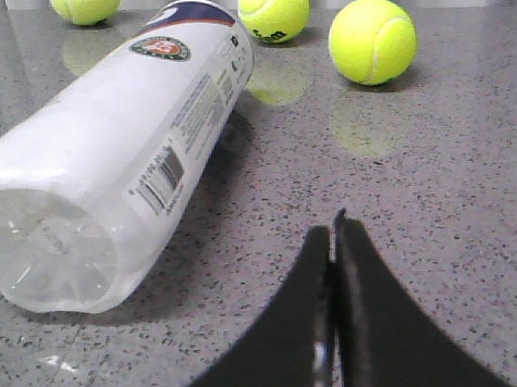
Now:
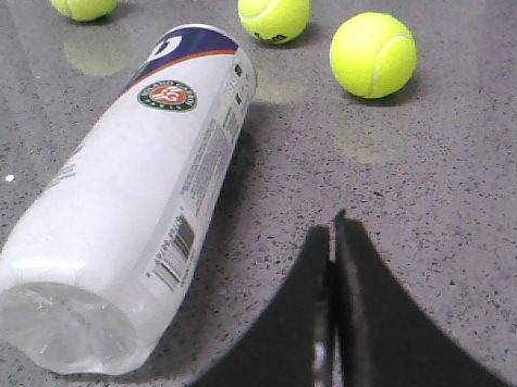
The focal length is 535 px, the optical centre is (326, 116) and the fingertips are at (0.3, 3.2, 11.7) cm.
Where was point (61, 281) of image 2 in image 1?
[36, 187]
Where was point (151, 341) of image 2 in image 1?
[133, 268]
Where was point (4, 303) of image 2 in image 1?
out of view
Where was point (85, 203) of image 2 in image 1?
[69, 121]
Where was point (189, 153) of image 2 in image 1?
[180, 95]
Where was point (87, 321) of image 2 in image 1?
[64, 245]
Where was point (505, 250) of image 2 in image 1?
[512, 209]
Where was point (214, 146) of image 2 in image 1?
[207, 98]
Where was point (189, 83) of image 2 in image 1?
[183, 40]
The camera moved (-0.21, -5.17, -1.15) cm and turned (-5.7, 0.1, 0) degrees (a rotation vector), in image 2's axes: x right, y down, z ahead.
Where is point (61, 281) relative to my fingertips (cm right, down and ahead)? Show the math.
In image 1: (36, 187)
Lens distortion: small
Corrected for the turn = (36, 187) rotated by (5.7, -0.1, 0) degrees = (37, 133)
Parallax in y = 133 - 281 = -148 px
Pixels from centre = 133 - 116 = 17 px
Depth = (focal length × move down - pixels from centre × move ahead) / parallax = (535 × (-5.17) - 17 × (-1.15)) / (-148) = (-2765.95 - (-19.55)) / (-148) = -2746.4 / (-148) = 18.6 cm
Right of the camera = (x - centre x) × depth / focal length = (61 - 326) × 18.6 / 535 = -9.2 cm
Down from the camera = (y - centre y) × depth / focal length = (281 - 116) × 18.6 / 535 = 5.7 cm
Offset = (right, down, depth) - fingertips = (-9.2, 5.7, 18.6) - (0.3, 3.2, 11.7) = (-9.5, 2.5, 6.9) cm
Would closing now pinch that exact spot? no
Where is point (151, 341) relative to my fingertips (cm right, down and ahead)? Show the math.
In image 1: (133, 268)
Lens distortion: small
Corrected for the turn = (133, 268) rotated by (5.7, -0.1, 0) degrees = (136, 212)
Parallax in y = 212 - 341 = -129 px
Pixels from centre = 212 - 116 = 96 px
Depth = (focal length × move down - pixels from centre × move ahead) / parallax = (535 × (-5.17) - 96 × (-1.15)) / (-129) = (-2765.95 - (-110.4)) / (-129) = -2655.55 / (-129) = 20.6 cm
Right of the camera = (x - centre x) × depth / focal length = (151 - 326) × 20.6 / 535 = -6.7 cm
Down from the camera = (y - centre y) × depth / focal length = (341 - 116) × 20.6 / 535 = 8.7 cm
Offset = (right, down, depth) - fingertips = (-6.7, 8.7, 20.6) - (0.3, 3.2, 11.7) = (-7.0, 5.5, 8.9) cm
Would closing now pinch that exact spot? no
